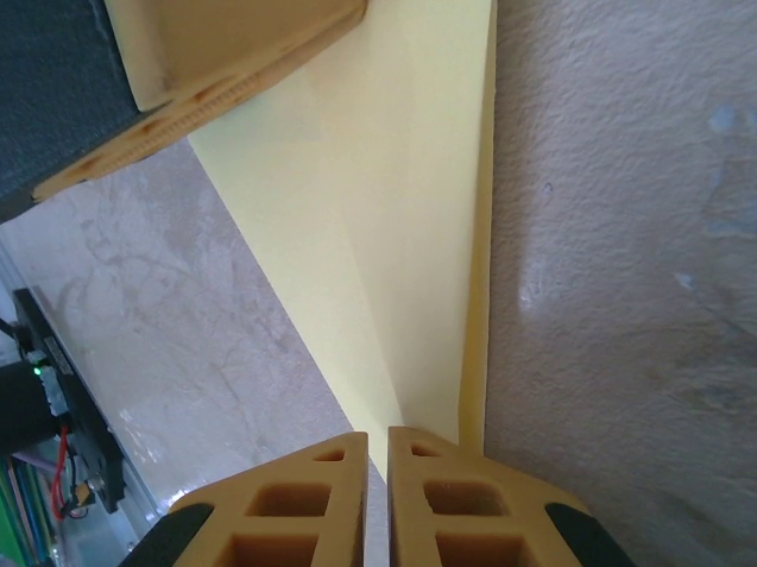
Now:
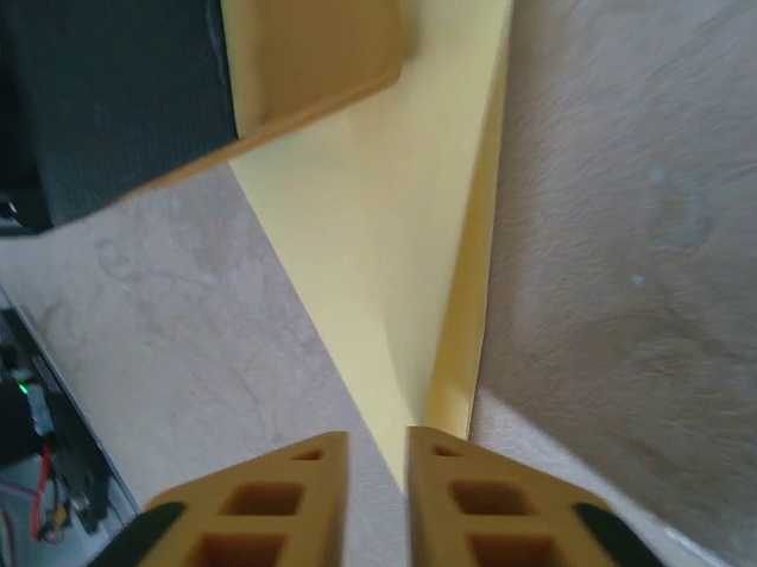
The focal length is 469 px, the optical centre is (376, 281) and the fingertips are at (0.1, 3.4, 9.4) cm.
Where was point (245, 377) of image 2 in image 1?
[225, 372]
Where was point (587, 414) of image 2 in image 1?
[608, 455]
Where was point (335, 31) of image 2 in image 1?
out of view
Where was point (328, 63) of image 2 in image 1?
out of view
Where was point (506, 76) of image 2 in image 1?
out of view
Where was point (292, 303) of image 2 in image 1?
[263, 294]
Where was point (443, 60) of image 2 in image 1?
out of view
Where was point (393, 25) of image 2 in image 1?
out of view
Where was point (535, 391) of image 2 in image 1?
[540, 419]
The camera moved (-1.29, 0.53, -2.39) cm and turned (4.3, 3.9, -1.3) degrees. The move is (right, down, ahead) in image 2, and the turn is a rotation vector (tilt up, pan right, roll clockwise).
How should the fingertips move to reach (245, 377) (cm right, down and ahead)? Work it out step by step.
Same point in image 1: (225, 372)
Lens distortion: small
Corrected for the turn = (225, 372) rotated by (-4.3, -3.9, 1.3) degrees = (183, 408)
Parallax in x = 183 - 245 = -62 px
Pixels from centre = 183 - 376 = -193 px
Depth = (focal length * move right - pixels from centre * move ahead) / parallax = (469 * (-1.29) - (-193) * (-2.39)) / (-62) = (-605.01 - 461.27) / (-62) = -1066.28 / (-62) = 17.2 cm
Right of the camera = (x - centre x) * depth / focal length = (245 - 376) * 17.2 / 469 = -4.8 cm
Down from the camera = (y - centre y) * depth / focal length = (377 - 281) * 17.2 / 469 = 3.5 cm
From the fingertips = (right, down, depth) - fingertips = (-4.8, 3.5, 17.2) - (0.1, 3.4, 9.4) = (-4.9, 0.1, 7.8) cm
If I closed now, would that point be between the fingertips? no
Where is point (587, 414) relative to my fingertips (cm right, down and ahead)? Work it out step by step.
Same point in image 1: (608, 455)
Lens distortion: small
Corrected for the turn = (608, 455) rotated by (-4.3, -3.9, 1.3) degrees = (572, 495)
Parallax in y = 495 - 414 = 81 px
Pixels from centre = 495 - 281 = 214 px
Depth = (focal length * move down - pixels from centre * move ahead) / parallax = (469 * 0.53 - 214 * (-2.39)) / 81 = (248.57 - (-511.46)) / 81 = 760.03 / 81 = 9.4 cm
Right of the camera = (x - centre x) * depth / focal length = (587 - 376) * 9.4 / 469 = 4.2 cm
Down from the camera = (y - centre y) * depth / focal length = (414 - 281) * 9.4 / 469 = 2.7 cm
From the fingertips = (right, down, depth) - fingertips = (4.2, 2.7, 9.4) - (0.1, 3.4, 9.4) = (4.1, -0.7, 0.0) cm
If I closed now, would that point be between the fingertips? maybe
